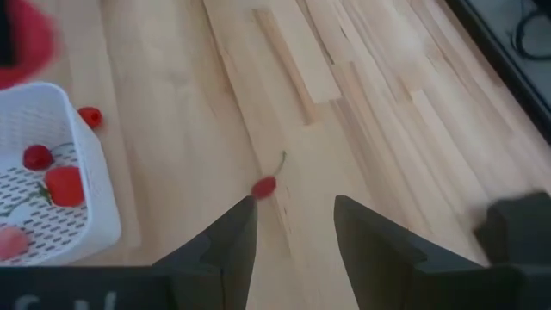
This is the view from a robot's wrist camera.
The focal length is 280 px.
side shift to align with the cherry at pixel x=265, y=184 (mm; positive means left):
19
gripper approach distance the cherry at pixel x=265, y=184 (mm):
182
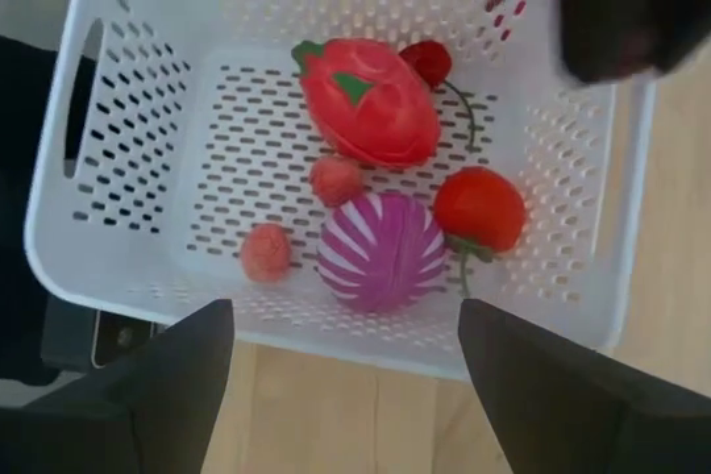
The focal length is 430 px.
side shift to align with the stem at pixel x=472, y=116 (mm; count left as positive):
-70
gripper approach distance the purple-and-white striped ball at pixel x=381, y=250 (mm):
63
